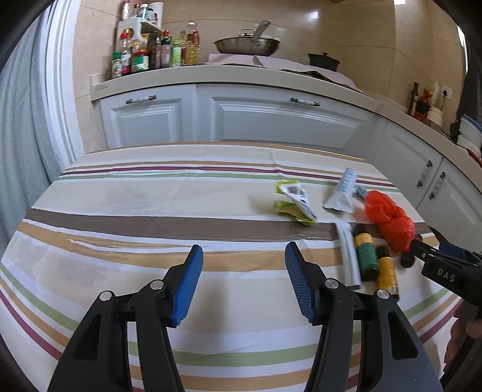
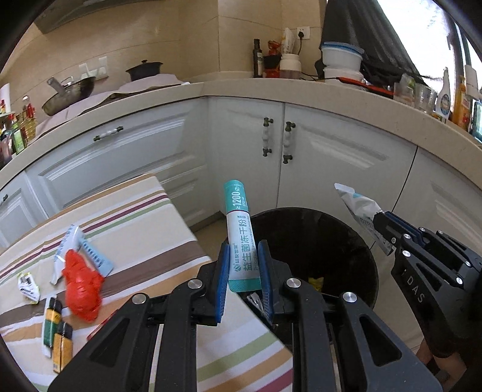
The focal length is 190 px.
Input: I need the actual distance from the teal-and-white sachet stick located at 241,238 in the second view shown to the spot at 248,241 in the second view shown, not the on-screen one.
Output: Approx. 5 millimeters
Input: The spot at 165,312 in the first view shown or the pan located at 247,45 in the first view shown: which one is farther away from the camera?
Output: The pan located at 247,45 in the first view shown
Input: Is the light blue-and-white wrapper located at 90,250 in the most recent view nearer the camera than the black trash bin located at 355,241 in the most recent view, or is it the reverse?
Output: The light blue-and-white wrapper
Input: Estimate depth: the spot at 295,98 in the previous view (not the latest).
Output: Approx. 582 millimeters
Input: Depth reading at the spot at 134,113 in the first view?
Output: Approx. 528 millimeters
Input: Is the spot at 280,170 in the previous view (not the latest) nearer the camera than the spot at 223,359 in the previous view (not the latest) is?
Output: No
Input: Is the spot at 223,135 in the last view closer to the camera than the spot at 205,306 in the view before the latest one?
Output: No
